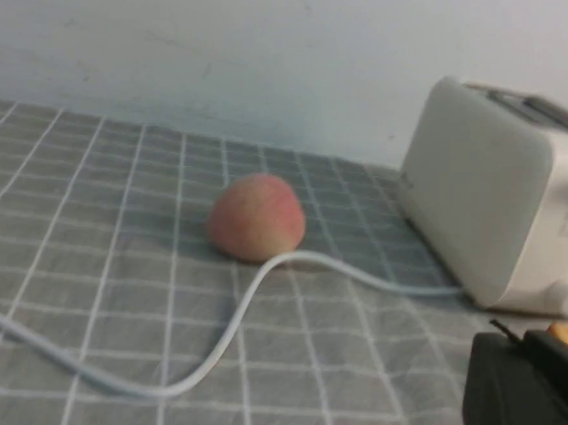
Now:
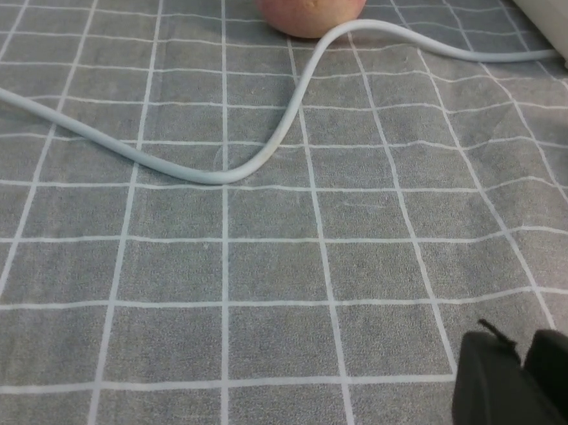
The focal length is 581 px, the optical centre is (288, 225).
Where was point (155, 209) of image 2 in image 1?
[91, 422]
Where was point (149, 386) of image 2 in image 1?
out of view
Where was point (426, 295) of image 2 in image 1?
out of view
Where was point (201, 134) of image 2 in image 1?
[144, 346]
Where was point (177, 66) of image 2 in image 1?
[128, 279]
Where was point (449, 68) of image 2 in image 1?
[374, 297]
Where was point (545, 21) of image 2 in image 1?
[454, 264]
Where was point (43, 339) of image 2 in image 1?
out of view
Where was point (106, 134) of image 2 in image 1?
[52, 342]
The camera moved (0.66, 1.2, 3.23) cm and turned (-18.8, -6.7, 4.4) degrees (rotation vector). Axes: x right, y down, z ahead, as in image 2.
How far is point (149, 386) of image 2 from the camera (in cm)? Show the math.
Match in image 1: out of view, so can't triangulate
Estimated depth ≈ 21.6 cm
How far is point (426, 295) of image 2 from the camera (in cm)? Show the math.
Match in image 1: out of view, so can't triangulate
Estimated depth ≈ 27.1 cm
